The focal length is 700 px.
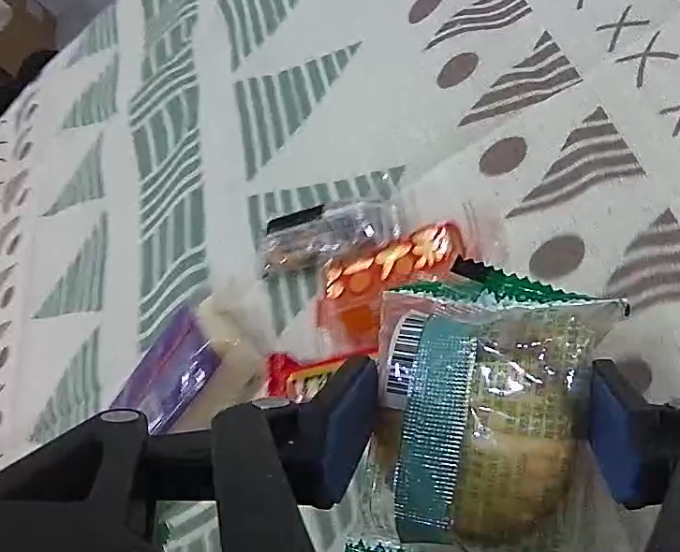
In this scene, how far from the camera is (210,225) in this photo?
317mm

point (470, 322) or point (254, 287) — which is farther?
point (254, 287)

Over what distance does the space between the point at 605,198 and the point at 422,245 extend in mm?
58

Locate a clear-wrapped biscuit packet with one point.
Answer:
(509, 429)

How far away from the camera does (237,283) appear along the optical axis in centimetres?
28.8

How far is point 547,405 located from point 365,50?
8.60 inches

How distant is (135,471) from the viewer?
0.08m

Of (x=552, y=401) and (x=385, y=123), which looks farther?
(x=385, y=123)

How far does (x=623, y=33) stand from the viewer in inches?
8.57

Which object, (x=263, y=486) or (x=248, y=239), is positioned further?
(x=248, y=239)

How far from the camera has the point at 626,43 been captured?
8.48 inches

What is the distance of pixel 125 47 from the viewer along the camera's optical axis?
1.574ft

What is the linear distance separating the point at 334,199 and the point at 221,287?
71 mm

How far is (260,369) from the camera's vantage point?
25.5 centimetres

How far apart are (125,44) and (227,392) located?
336 mm

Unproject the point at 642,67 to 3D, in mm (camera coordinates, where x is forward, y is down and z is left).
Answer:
(209, -69, -99)

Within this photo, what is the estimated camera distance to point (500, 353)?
0.12 meters

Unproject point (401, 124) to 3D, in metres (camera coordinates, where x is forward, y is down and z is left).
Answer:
(0.267, -0.059, -0.023)
